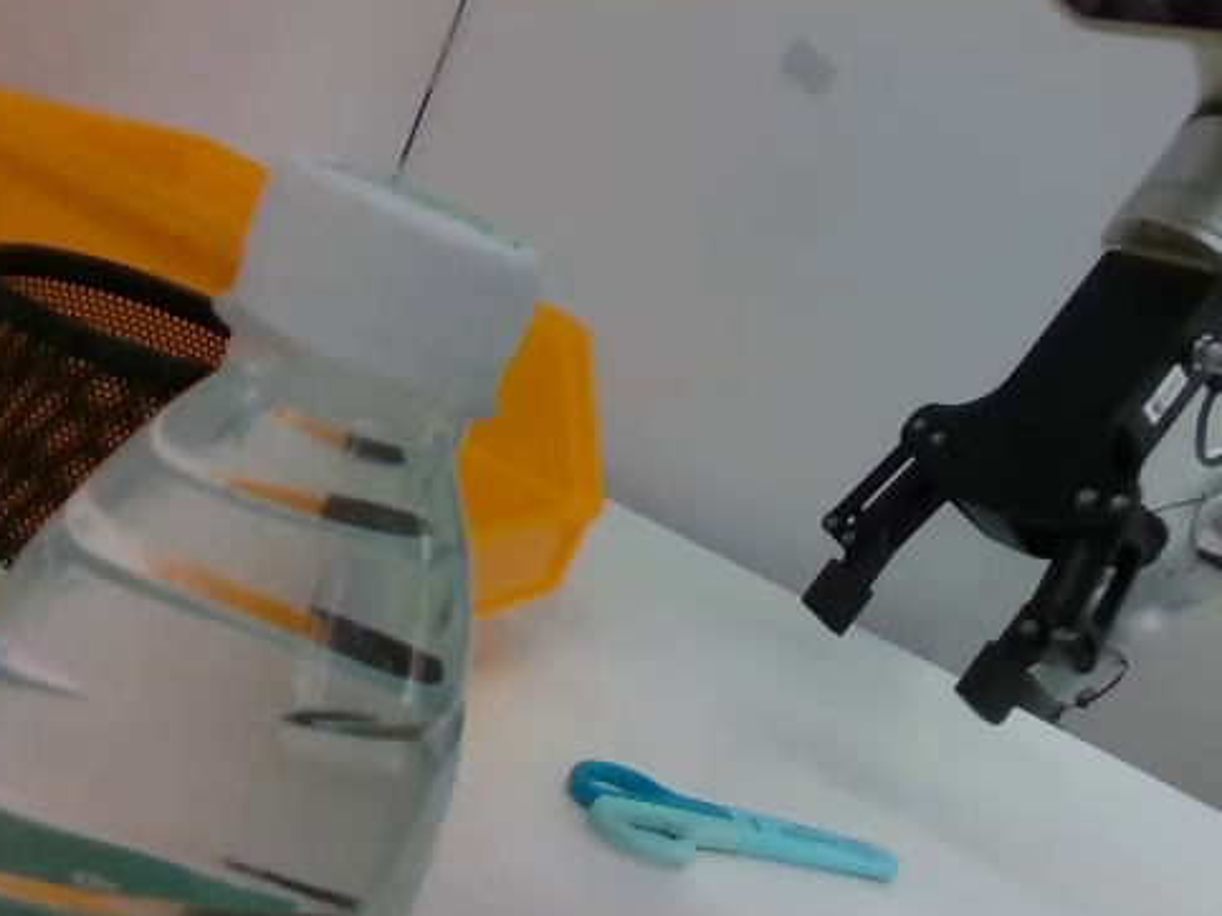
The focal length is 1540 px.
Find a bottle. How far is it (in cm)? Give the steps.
Location: (218, 755)
Edge pixels: (3, 585), (454, 778)
Apparent span = √((454 − 3)² + (778 − 585)²) = 491 px
Physical span ≈ 5.4 cm
Depth = focal length × physical span ÷ apparent span = 1540 × 5.4 ÷ 491 = 16.9 cm
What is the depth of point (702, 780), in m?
0.536
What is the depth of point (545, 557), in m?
0.553
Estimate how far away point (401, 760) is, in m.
0.172
